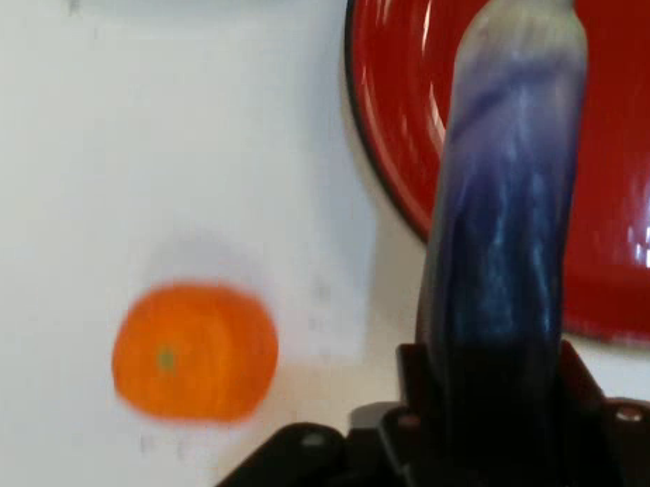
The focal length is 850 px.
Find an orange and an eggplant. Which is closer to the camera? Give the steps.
Orange: at (194, 352), depth ≈ 31.6 cm
Eggplant: at (505, 213), depth ≈ 15.4 cm
Comparison: 15.4 < 31.6
Answer: eggplant
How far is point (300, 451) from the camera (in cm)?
12.9
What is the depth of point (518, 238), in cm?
15.4
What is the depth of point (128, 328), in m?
0.32
